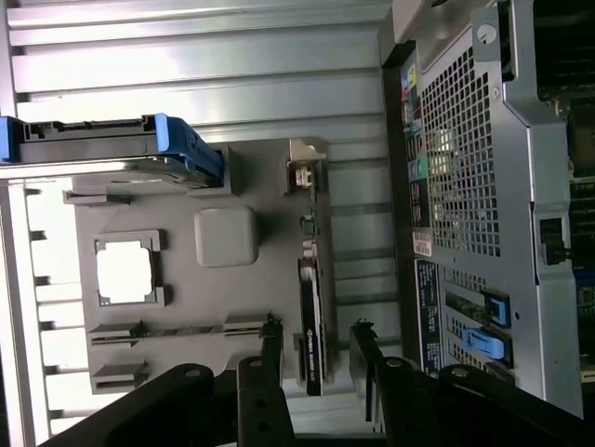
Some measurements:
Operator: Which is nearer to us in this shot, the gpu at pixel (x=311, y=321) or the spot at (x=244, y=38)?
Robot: The gpu at pixel (x=311, y=321)
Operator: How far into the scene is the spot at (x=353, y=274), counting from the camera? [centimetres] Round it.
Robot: 32 cm
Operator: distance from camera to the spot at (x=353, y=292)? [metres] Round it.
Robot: 0.32 m
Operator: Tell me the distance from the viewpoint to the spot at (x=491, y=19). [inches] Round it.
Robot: 7 in
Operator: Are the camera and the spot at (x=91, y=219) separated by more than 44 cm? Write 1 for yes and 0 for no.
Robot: 0
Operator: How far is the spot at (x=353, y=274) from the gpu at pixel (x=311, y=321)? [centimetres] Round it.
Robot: 9 cm
